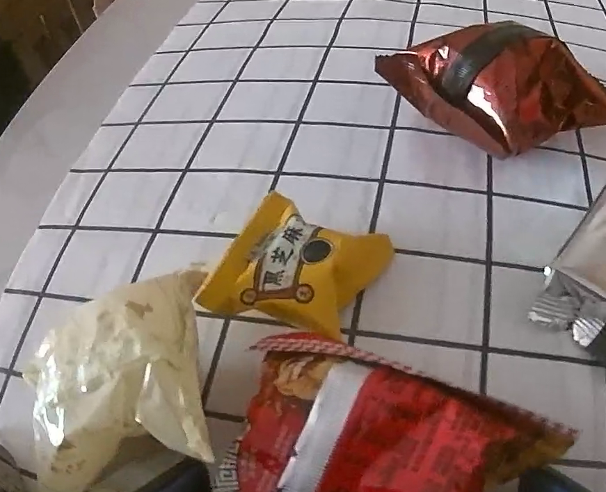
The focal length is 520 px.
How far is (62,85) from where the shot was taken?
1.112 feet

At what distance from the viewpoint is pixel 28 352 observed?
0.651ft

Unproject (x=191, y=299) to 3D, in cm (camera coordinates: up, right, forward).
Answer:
(-1.6, -3.6, 16.6)

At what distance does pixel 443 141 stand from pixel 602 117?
3.05 inches

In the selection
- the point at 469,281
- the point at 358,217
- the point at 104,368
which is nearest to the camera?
the point at 104,368

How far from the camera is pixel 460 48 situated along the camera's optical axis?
0.678 feet

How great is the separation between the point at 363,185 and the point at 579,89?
109 millimetres

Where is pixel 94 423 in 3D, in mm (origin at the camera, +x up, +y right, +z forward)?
(-48, -61, 133)

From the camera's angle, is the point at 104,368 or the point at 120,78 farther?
the point at 120,78

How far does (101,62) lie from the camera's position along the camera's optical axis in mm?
347

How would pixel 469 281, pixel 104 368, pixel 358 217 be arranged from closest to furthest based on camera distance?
pixel 104 368 → pixel 469 281 → pixel 358 217

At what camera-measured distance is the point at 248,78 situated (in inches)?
11.56

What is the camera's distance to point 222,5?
1.210 ft

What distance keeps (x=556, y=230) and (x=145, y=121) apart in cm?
22.2

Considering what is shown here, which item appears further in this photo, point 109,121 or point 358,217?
point 109,121

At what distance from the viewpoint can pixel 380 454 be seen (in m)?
0.11

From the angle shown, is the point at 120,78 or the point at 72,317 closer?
the point at 72,317

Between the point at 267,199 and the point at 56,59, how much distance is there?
1.940ft

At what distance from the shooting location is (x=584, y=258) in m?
0.16

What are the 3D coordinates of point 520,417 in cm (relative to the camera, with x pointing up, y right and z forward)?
(-4.0, 5.1, 11.0)

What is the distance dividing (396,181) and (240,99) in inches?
4.27

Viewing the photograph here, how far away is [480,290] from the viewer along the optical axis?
0.609 feet
